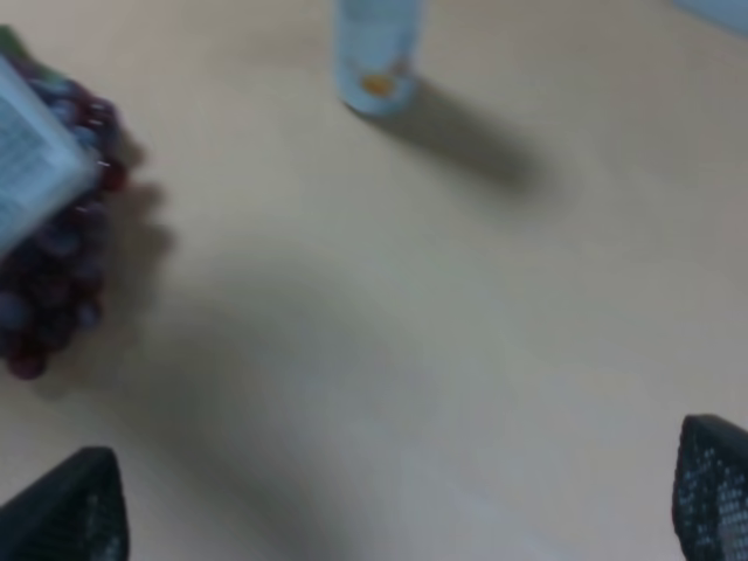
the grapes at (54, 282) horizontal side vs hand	left
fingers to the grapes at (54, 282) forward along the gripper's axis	9 inches
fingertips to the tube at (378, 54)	13 inches
